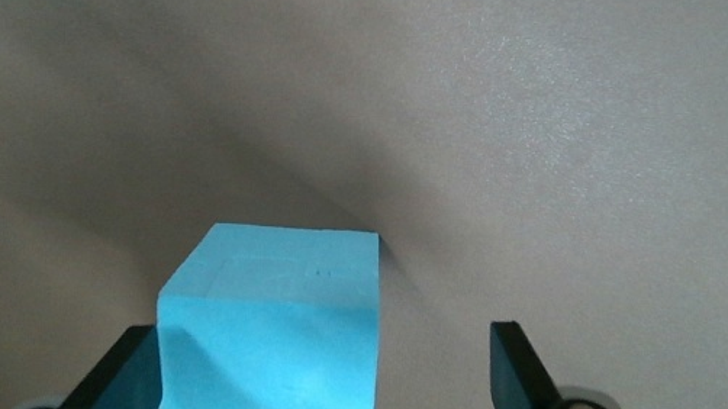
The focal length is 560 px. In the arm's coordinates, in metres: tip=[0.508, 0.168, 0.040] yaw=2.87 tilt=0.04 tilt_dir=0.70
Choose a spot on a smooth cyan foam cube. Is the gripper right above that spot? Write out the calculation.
Smooth cyan foam cube: at (270, 357)
Going straight down, the gripper lands at: (325, 329)
Error right in the picture ~ -0.013 m
Error up in the picture ~ -0.001 m
Picture right, in the arm's axes = (cos(yaw), sin(yaw)) = (cos(2.87), sin(2.87)) = (-0.963, 0.268)
Picture up, in the arm's axes = (-sin(yaw), cos(yaw)) = (-0.268, -0.963)
Move = error right * picture right + error up * picture up = -0.013 * (-0.963, 0.268) + (-0.001) * (-0.268, -0.963) = (0.013, -0.003) m
Goal = tip + move = (0.508, 0.168) + (0.013, -0.003) = (0.521, 0.165) m
Distance to move = sqrt(0.013**2 + (-0.003)**2) = 0.013 m
Lined up (within 0.02 m)? 0.013 < 0.02, so yes
